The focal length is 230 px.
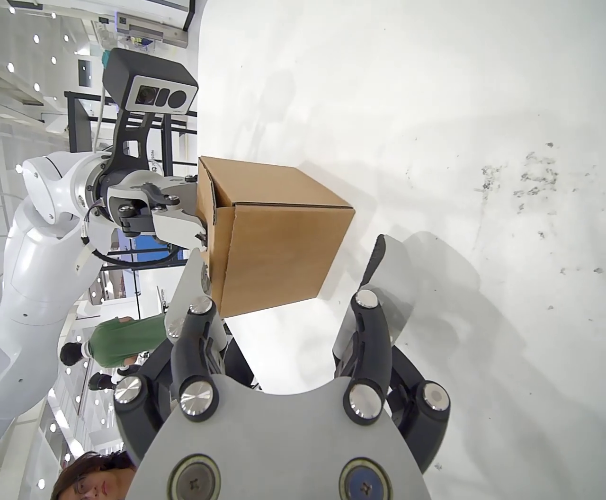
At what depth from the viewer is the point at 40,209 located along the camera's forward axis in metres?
0.236

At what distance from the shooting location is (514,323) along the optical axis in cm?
8.0

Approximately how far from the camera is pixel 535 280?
0.074 metres

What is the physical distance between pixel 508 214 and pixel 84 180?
304mm

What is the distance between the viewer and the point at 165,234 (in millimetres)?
174

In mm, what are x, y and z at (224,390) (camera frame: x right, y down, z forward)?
(-18, 39, 60)

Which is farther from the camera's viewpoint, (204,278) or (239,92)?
(239,92)

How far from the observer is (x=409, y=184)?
0.377ft

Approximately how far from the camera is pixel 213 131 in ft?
1.410

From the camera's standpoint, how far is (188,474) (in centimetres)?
4.5

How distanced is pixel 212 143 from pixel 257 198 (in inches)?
15.99

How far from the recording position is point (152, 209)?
17.6 cm

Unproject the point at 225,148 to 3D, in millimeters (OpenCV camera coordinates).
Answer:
(-111, -159, 380)

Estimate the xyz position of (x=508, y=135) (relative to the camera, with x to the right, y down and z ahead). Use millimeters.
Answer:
(82, -40, 78)

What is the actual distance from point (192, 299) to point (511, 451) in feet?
0.481

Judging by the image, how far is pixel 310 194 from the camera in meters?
0.144

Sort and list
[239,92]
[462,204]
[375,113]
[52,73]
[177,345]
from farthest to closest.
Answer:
[52,73] → [239,92] → [375,113] → [462,204] → [177,345]

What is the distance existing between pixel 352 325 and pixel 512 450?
0.295 ft

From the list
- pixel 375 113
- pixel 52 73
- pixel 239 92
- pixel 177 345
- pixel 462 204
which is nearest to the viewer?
pixel 177 345

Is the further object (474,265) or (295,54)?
(295,54)

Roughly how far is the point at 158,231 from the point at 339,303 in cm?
14.9

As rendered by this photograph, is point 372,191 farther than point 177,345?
Yes

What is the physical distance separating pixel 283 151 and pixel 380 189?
0.411 ft
